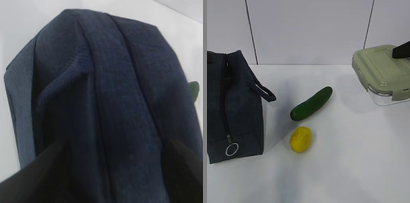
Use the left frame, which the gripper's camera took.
side shift to align with the cucumber at 194,89 (millimeters; positive means right) ... 173
the cucumber at 194,89 z distance from camera (millimeters) ... 455
